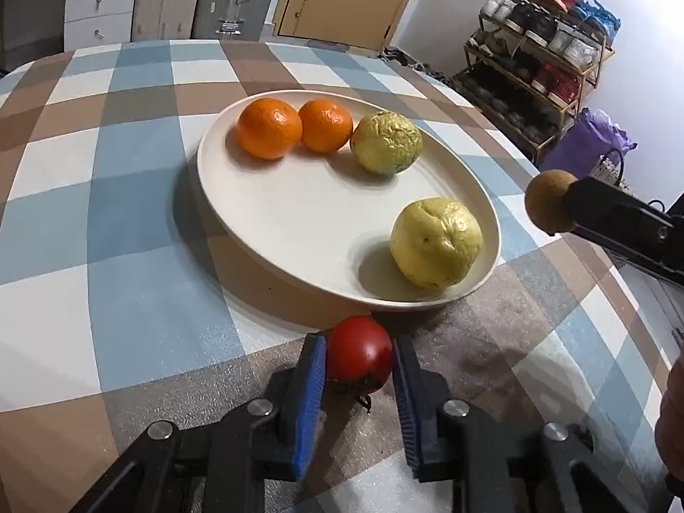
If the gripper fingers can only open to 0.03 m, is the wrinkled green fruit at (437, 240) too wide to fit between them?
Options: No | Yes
Yes
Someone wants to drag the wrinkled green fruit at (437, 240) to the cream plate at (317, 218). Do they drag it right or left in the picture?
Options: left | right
left
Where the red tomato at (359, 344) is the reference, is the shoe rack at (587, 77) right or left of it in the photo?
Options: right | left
right
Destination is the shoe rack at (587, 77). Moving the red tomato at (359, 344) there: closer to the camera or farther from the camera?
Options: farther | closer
farther
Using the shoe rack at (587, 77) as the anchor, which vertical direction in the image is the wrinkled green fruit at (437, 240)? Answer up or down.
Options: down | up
down
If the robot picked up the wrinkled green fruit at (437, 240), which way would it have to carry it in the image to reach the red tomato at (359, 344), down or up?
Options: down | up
down
